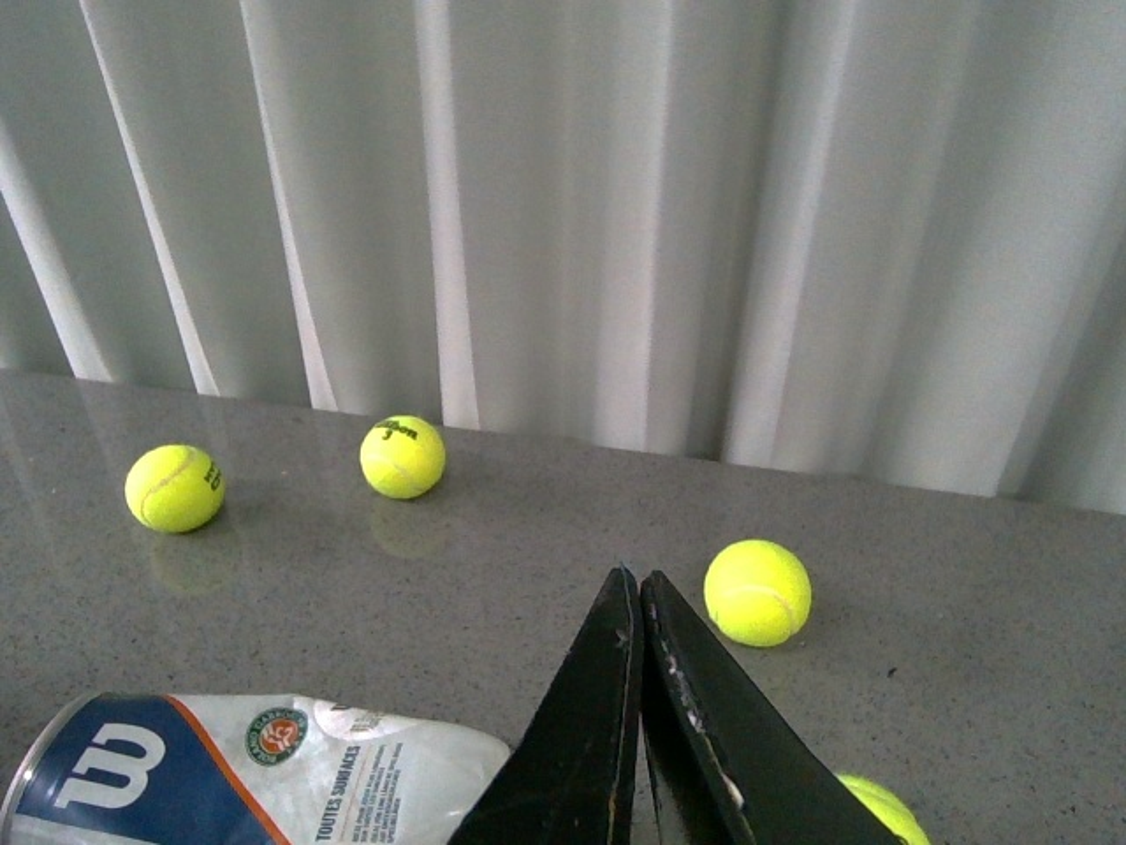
Q1. To set a sponge in the opposite half of the image from the yellow tennis ball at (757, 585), should the robot put it in the right or left half?
a. left b. right
A1. a

Q2. Where would you grab the yellow tennis ball, its right or left side, to pull it in toward the middle of the image?
a. right b. left
A2. b

